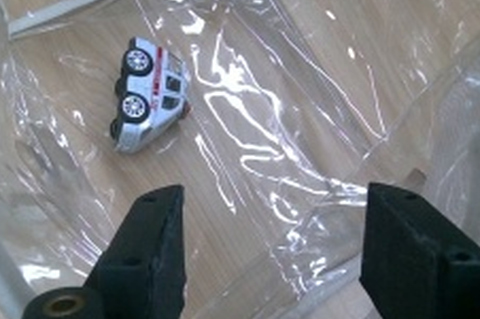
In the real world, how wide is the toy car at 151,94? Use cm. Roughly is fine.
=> 4 centimetres
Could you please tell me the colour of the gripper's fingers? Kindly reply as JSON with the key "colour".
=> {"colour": "black"}
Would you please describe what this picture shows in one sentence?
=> A small silver toy vehicle with red markings lies on its side amid clear plastic sheeting on a wood-grain surface, with two dark gripper fingers in the foreground.
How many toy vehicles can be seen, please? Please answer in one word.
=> One
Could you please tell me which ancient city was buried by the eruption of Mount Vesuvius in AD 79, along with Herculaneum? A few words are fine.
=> The Roman city of Pompeii
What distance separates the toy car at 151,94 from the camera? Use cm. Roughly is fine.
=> 25 centimetres
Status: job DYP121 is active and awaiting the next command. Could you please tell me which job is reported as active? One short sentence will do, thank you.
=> The active job is DYP121.
